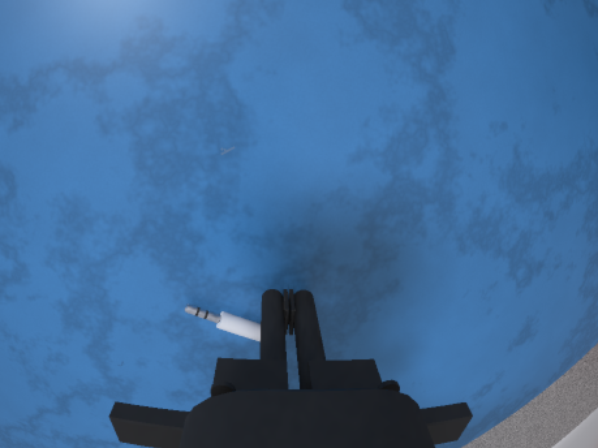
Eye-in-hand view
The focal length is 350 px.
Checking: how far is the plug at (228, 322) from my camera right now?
The plug at (228, 322) sits about 124 mm away.
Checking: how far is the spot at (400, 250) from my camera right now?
The spot at (400, 250) sits about 136 mm away.
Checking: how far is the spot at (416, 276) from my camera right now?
The spot at (416, 276) sits about 143 mm away.
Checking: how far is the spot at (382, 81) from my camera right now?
The spot at (382, 81) sits about 112 mm away.
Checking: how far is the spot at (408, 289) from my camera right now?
The spot at (408, 289) sits about 144 mm away.
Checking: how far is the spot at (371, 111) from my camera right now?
The spot at (371, 111) sits about 115 mm away.
